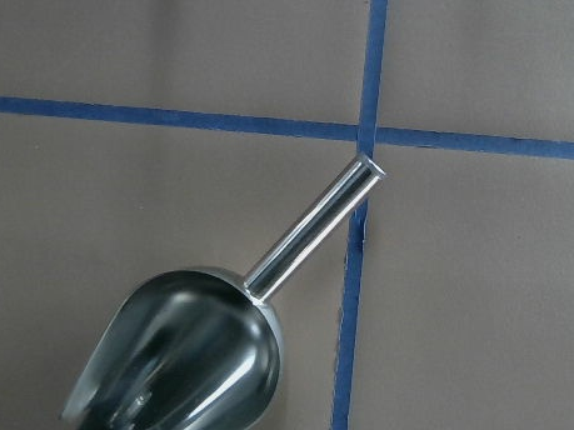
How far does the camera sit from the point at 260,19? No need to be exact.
Approx. 36 centimetres

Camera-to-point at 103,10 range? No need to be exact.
Approx. 37 centimetres

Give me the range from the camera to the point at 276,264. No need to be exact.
Approx. 31 centimetres

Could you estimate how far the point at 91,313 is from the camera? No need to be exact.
Approx. 37 centimetres

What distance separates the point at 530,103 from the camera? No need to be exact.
Approx. 34 centimetres

